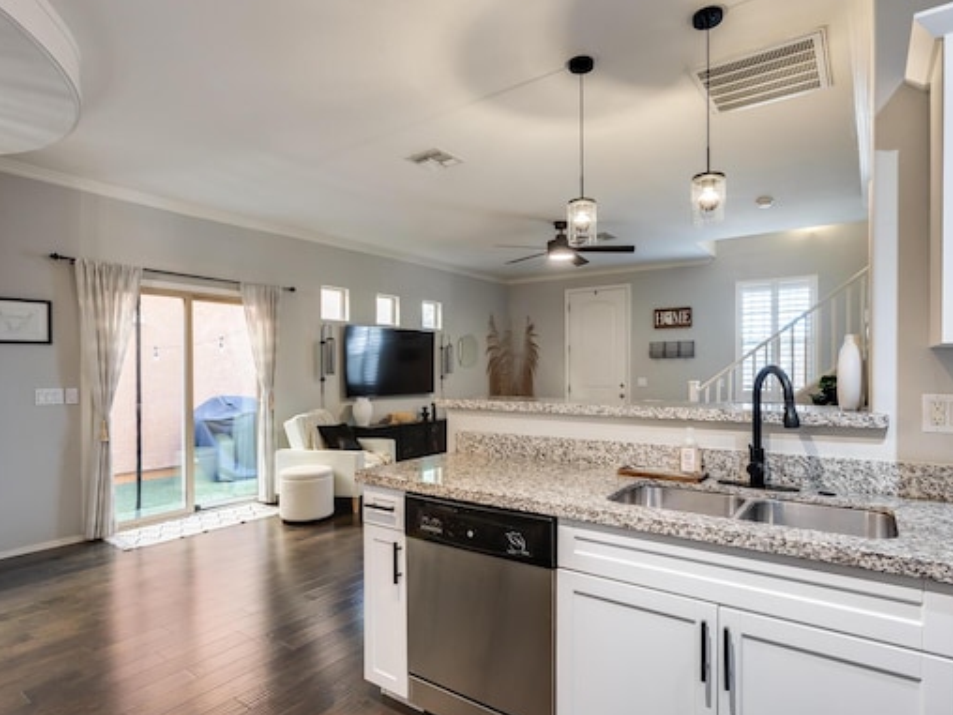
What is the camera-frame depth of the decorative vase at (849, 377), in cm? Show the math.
Edges: (849, 333), (849, 410)
Actual size parallel to the image plane ≈ 25.8 cm
Apparent size = 410 − 333 = 77 px
Focal length ≈ 540 px
Distance = focal length × actual size / apparent size = 540 × 25.8 / 77 = 180.9 cm
